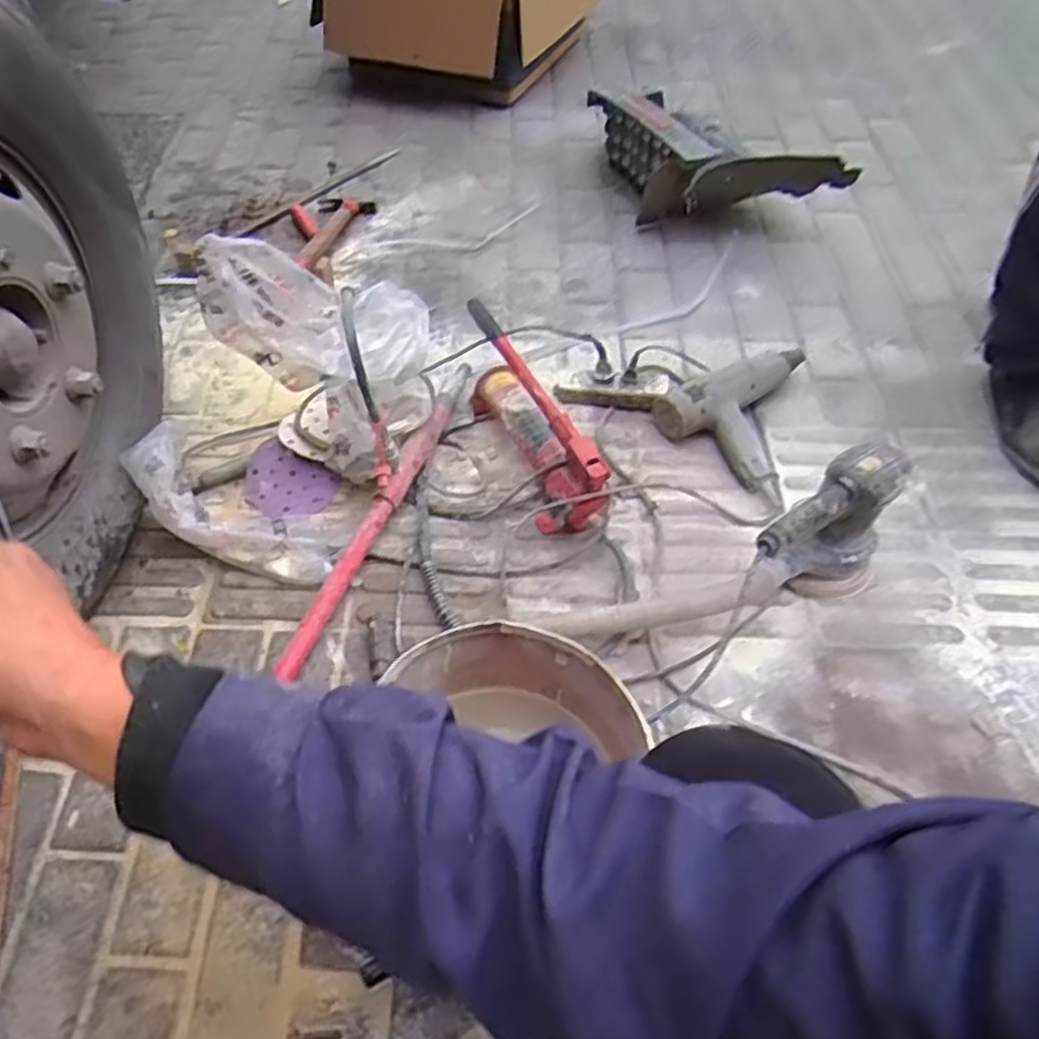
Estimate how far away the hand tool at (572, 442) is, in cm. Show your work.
Opposite edges: (476, 298), (577, 531)
True size across the view ~ 37.4 cm
Size in pixels = sqrt((577 - 476)**2 + (531 - 298)**2) = 254 px
Focal length ~ 780 px
Depth = focal length * true size / size in pixels = 780 * 37.4 / 254 = 114.9 cm
